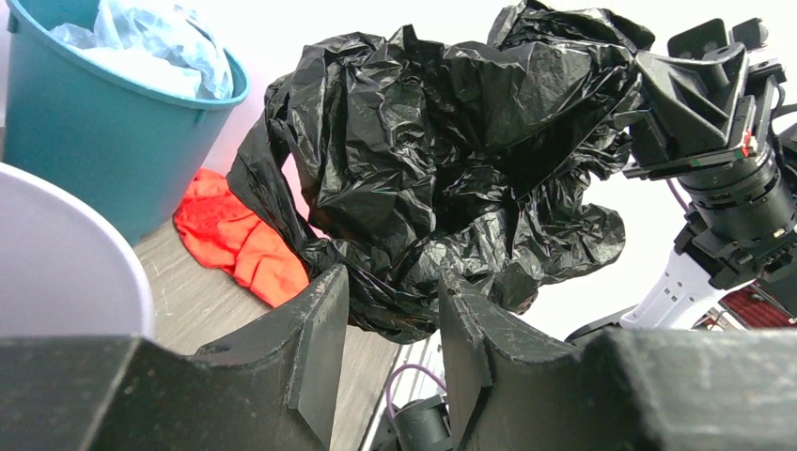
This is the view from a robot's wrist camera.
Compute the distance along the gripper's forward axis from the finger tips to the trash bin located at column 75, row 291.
Approximately 0.066 metres
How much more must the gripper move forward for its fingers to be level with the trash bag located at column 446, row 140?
Approximately 0.080 metres
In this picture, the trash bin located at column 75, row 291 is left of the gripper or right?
Left
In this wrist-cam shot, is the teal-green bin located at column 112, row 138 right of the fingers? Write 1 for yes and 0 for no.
0
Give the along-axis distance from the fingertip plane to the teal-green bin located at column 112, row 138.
Approximately 0.273 metres
